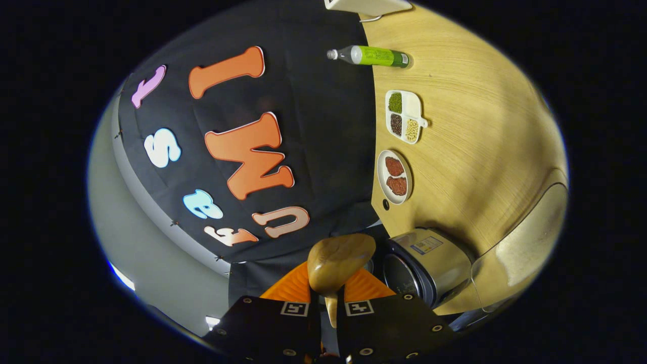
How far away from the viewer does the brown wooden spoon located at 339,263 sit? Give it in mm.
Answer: Approx. 84 mm.
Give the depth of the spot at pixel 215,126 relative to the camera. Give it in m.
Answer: Approx. 0.47 m.
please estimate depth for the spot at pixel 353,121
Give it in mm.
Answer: Approx. 605 mm.
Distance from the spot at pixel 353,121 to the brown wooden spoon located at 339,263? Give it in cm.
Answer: Approx. 64 cm.
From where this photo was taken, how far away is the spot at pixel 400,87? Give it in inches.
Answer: Approx. 14 in.
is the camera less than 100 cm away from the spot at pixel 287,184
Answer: Yes.
